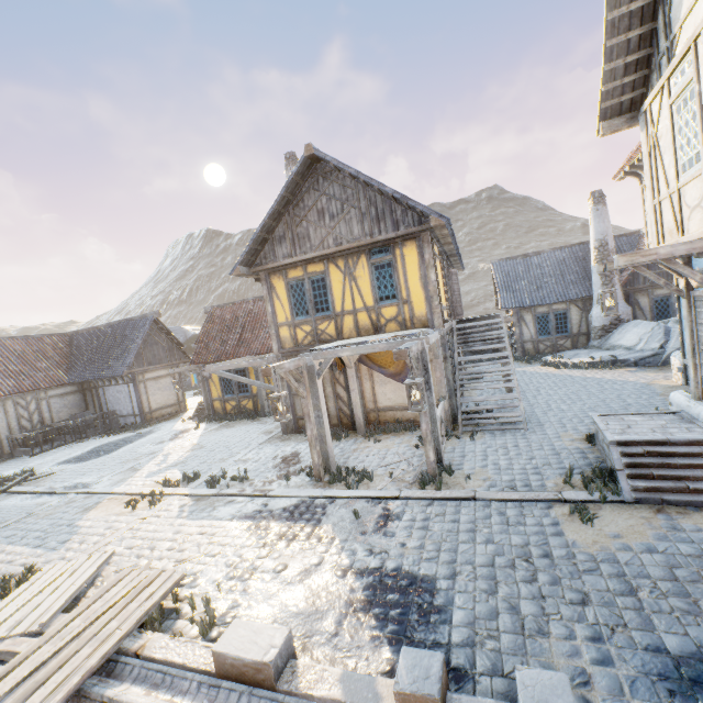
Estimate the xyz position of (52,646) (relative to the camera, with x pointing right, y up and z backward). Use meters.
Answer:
(-3.68, -3.63, -4.32)

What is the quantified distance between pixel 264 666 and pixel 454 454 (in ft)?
20.5

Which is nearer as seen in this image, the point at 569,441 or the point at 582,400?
the point at 569,441

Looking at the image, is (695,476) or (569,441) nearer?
(695,476)

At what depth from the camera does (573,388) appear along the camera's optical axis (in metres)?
12.7

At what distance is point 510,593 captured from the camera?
169 inches

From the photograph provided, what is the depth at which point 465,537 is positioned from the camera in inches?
215

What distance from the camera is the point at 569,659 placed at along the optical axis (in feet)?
11.2

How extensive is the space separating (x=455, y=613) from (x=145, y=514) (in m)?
7.22

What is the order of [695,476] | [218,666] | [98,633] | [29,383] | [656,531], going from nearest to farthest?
[218,666]
[98,633]
[656,531]
[695,476]
[29,383]

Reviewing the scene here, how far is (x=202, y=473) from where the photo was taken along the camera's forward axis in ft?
33.5

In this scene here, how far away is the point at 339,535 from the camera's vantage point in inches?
239

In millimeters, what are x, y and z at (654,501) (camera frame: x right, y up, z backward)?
(4739, -2348, -5504)

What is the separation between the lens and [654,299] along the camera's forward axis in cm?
1731

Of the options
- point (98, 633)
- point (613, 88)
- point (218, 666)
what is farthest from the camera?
point (613, 88)

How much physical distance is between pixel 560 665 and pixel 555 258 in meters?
21.4

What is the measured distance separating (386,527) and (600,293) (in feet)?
20.6

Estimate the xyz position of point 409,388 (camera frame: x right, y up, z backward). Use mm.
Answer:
(1012, -646, -6168)

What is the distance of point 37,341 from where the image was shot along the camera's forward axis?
2066cm

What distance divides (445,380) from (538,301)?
12076 mm

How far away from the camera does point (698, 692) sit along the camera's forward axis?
2.97 m

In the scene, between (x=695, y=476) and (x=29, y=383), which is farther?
(x=29, y=383)

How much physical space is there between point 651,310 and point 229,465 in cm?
2047
